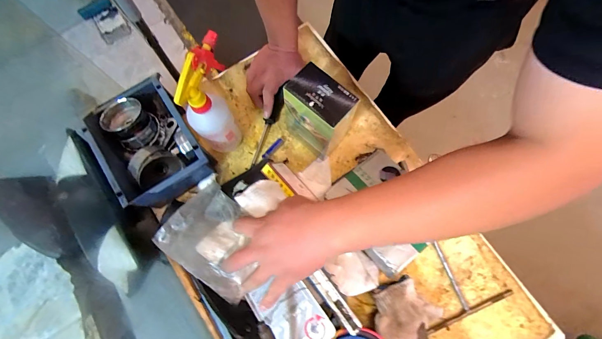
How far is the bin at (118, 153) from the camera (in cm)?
54.3
